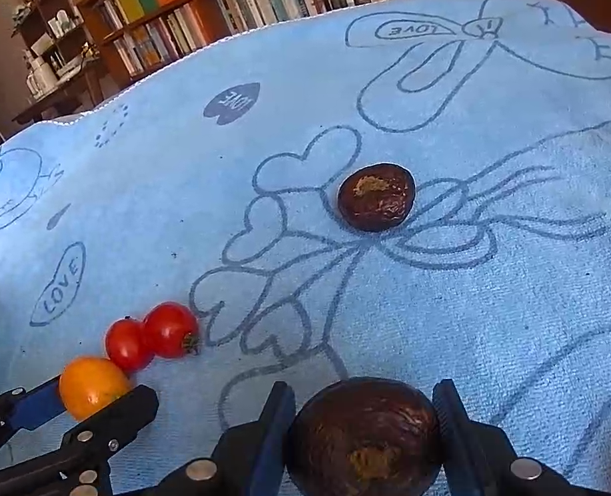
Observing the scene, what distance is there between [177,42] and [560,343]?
1900mm

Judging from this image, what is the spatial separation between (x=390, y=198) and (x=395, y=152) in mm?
63

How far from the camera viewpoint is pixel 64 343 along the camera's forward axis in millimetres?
243

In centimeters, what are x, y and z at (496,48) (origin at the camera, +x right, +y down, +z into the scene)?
(15.4, -17.5, 29.2)

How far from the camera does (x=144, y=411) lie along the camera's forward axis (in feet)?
0.55

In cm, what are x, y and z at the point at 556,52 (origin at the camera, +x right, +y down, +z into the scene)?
(19.7, -16.8, 26.4)

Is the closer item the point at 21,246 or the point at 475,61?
the point at 475,61

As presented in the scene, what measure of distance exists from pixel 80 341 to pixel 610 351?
289 millimetres

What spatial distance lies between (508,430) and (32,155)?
62.3 cm

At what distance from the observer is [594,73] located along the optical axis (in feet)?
0.76

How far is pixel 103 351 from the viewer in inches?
8.75

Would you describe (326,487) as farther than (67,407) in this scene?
No

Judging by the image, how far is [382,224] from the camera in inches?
7.73

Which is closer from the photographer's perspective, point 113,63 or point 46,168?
point 46,168

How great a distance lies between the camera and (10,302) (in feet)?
1.02

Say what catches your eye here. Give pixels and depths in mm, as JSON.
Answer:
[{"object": "dark fruit", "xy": [364, 447], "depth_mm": 91}]

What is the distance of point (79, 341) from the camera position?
0.778 ft

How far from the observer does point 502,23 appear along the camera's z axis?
1.057ft
